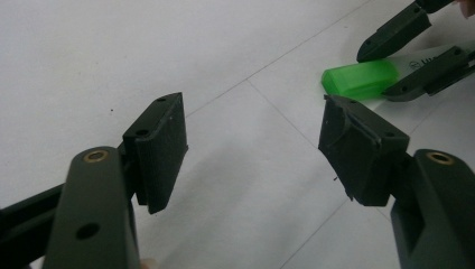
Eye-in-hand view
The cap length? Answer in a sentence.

I'd guess 1.7 in.

